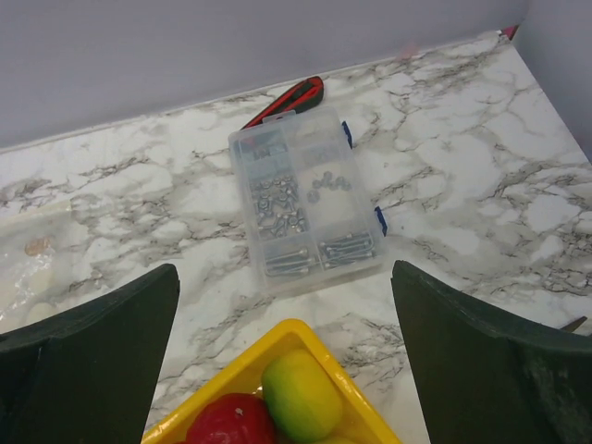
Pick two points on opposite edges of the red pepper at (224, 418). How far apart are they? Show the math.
Real size: about 5.9 cm
Edge pixels: (196, 418), (270, 418)
Apparent size = 270 - 196 = 74 px
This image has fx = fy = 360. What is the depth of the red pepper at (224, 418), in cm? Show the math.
Distance from the camera = focal length * real size / apparent size = 360 * 5.9 / 74 = 28.7 cm
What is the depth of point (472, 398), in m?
0.083
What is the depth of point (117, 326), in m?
0.101
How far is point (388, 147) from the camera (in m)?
0.453
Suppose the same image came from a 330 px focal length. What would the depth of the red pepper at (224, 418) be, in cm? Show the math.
Distance from the camera = focal length * real size / apparent size = 330 * 5.9 / 74 = 26.3 cm
